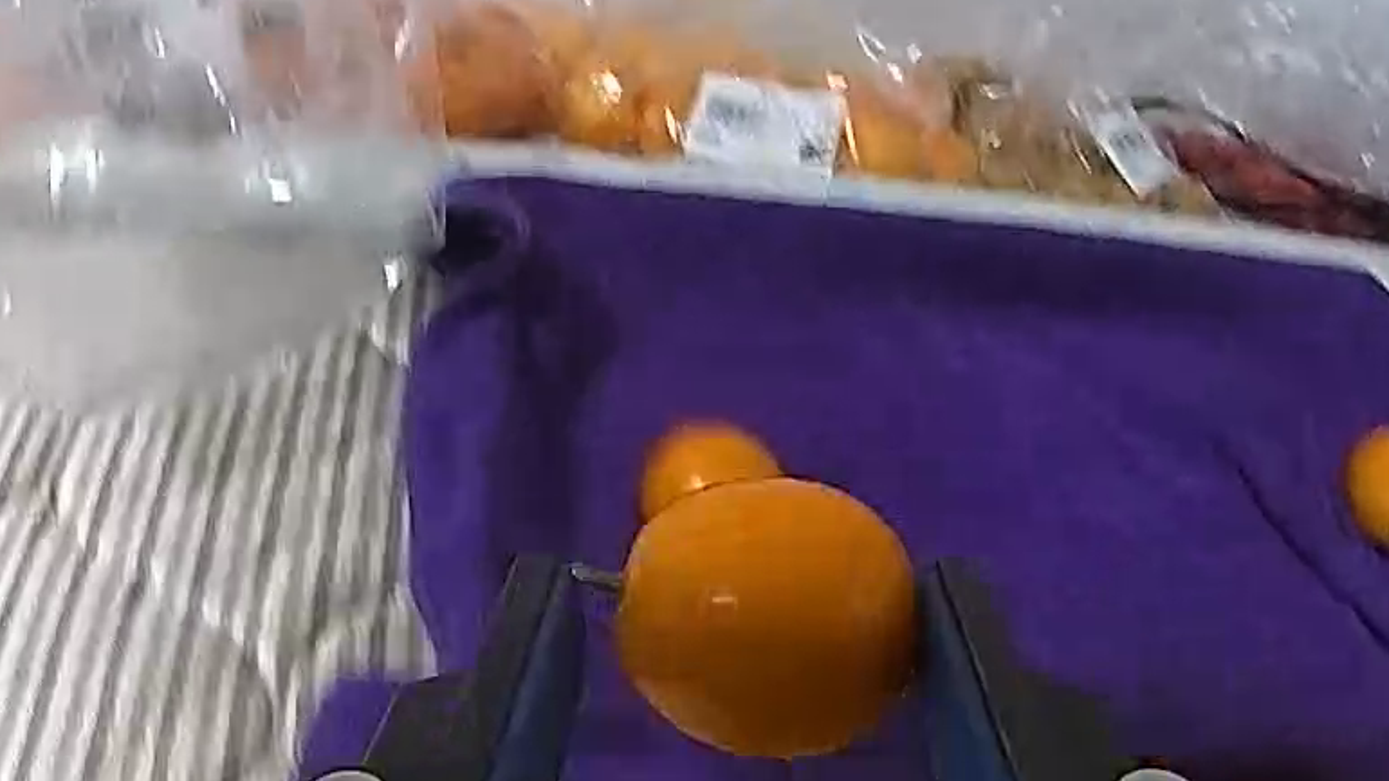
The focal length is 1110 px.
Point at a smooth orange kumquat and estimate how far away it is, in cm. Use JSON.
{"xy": [767, 612], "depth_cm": 11.0}
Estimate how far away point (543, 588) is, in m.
0.108
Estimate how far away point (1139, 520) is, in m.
0.304
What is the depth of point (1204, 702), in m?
0.251
